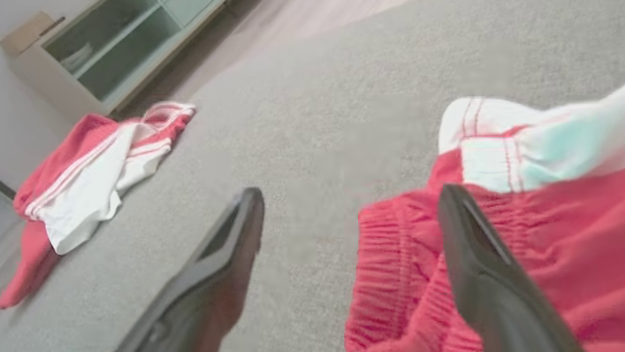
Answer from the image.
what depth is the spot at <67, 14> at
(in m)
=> Looks like 2.024m.
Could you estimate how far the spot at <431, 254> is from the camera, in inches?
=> 5.4in, roughly.
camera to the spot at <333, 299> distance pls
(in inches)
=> Looks like 7.5in.
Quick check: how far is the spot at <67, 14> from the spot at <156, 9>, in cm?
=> Approximately 39.8cm.
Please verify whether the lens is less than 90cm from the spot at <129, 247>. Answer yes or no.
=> Yes.
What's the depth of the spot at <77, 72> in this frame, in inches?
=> 72.1in.
